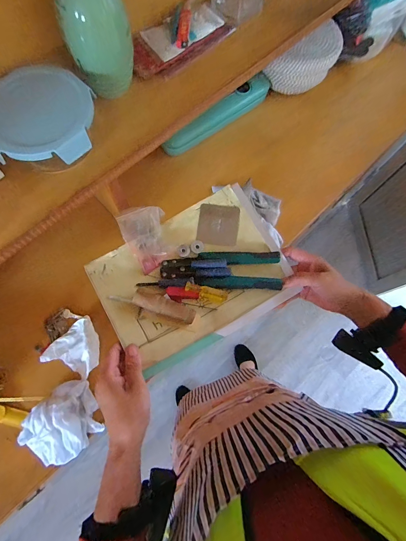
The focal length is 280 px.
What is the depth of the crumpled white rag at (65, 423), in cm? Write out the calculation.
Opposite edges: (20, 446), (87, 381)
Actual span across the line of sight: about 16.7 cm
Span in the image = sqrt((87 - 20)^2 + (446 - 381)^2) = 93 px
Depth = focal length * actual span / span in the image = 280 * 16.7 / 93 = 50.3 cm
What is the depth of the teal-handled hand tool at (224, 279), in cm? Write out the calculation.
Opposite edges: (163, 279), (280, 279)
Actual span across the line of sight: about 18.0 cm
Span in the image = 280 - 163 = 117 px
Depth = focal length * actual span / span in the image = 280 * 18.0 / 117 = 43.1 cm
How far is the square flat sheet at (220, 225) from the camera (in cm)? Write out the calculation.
Opposite edges: (197, 225), (239, 225)
Actual span across the line of sight: about 6.8 cm
Span in the image = 239 - 197 = 42 px
Depth = focal length * actual span / span in the image = 280 * 6.8 / 42 = 45.3 cm
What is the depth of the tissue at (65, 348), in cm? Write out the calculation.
Opposite edges: (87, 315), (46, 362)
Actual span across the line of sight: about 12.1 cm
Span in the image = sqrt((87 - 46)^2 + (362 - 315)^2) = 62 px
Depth = focal length * actual span / span in the image = 280 * 12.1 / 62 = 54.6 cm
